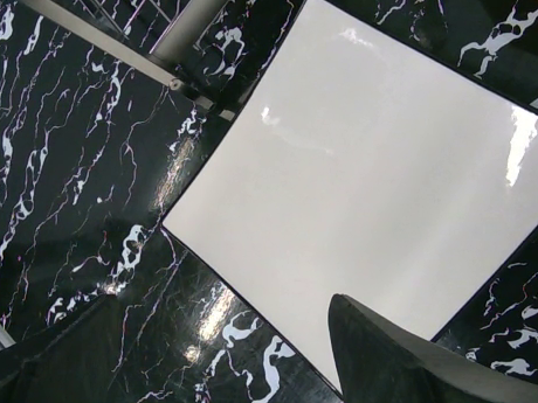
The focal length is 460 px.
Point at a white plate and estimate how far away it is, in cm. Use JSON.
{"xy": [372, 176], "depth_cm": 30.7}
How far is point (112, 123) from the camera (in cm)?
44.4
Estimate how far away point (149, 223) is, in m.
0.42
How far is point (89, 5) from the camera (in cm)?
45.9
